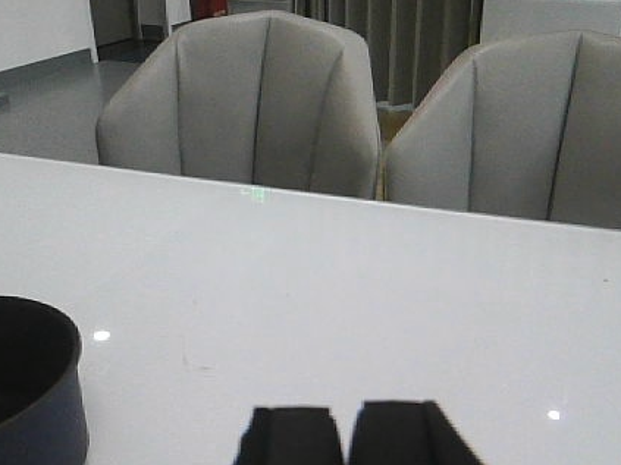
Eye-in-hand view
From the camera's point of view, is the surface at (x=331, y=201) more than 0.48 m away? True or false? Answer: true
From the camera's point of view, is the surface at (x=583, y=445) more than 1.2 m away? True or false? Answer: false
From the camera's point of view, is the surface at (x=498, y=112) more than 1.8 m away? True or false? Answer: false
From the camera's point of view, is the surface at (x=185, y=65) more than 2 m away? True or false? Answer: false
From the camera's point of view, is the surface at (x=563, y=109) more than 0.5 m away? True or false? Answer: true
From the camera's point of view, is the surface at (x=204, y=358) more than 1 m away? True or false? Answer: false
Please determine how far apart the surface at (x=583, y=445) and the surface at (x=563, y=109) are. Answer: 0.684 m
